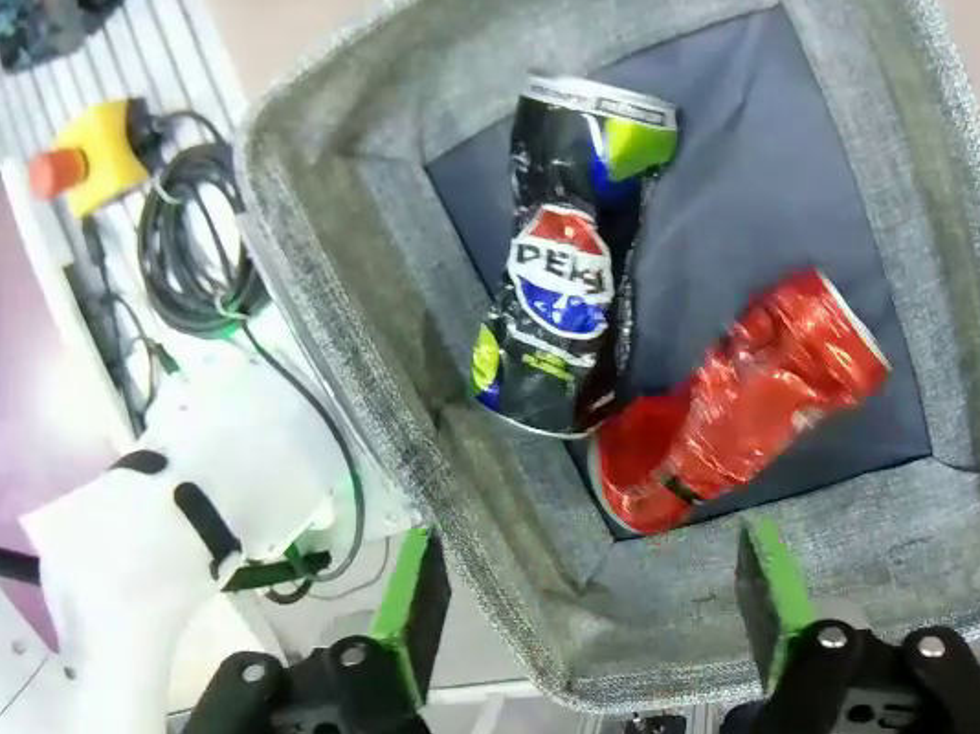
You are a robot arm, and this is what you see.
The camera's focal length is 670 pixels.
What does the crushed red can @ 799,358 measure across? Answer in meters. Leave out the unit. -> 0.045
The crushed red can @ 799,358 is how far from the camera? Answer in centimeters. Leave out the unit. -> 22.6
